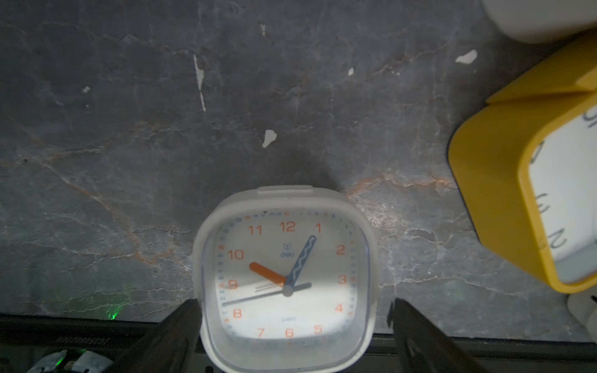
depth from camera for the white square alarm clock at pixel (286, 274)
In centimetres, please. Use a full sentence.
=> The white square alarm clock at pixel (286, 274) has a depth from the camera of 11cm.
